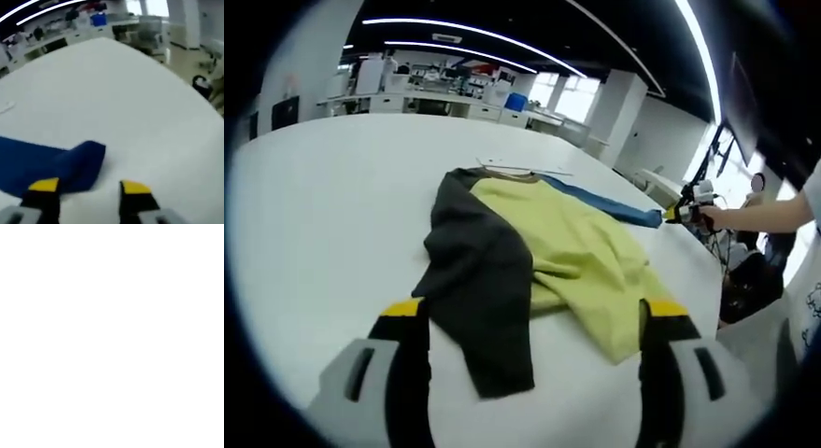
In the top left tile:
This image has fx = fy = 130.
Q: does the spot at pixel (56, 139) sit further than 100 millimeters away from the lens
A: Yes.
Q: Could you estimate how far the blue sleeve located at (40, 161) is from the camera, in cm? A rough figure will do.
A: Approximately 15 centimeters.
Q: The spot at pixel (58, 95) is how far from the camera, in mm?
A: It's 290 millimeters away.
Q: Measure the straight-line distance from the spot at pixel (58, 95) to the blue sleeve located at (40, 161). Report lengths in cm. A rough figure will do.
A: That's roughly 18 centimeters.
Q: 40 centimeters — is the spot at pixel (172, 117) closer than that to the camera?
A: Yes.
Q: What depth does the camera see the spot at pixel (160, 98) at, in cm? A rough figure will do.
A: I'd estimate 23 centimeters.
